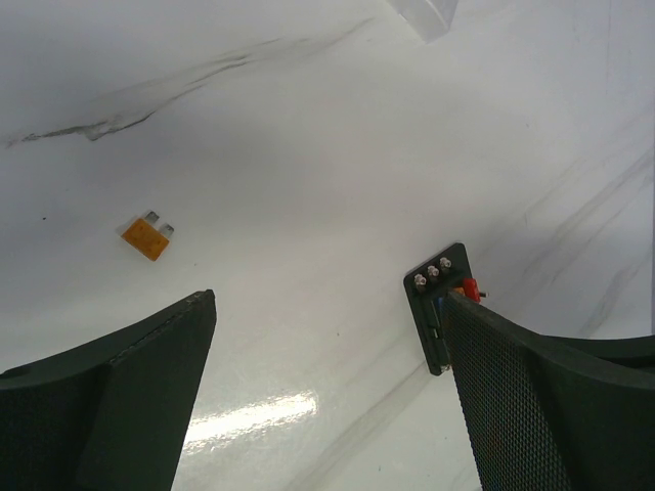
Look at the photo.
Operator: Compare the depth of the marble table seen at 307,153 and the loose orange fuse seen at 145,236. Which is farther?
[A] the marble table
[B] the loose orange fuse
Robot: [A]
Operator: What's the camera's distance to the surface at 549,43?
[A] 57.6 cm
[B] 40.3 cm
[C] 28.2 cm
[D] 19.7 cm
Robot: [B]
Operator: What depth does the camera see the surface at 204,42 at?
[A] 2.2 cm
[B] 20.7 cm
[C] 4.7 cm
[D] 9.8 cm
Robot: [B]
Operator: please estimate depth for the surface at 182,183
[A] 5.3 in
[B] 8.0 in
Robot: [B]
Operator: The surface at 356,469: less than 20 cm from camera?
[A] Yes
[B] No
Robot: [B]
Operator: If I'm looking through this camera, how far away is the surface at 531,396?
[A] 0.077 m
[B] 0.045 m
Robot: [A]
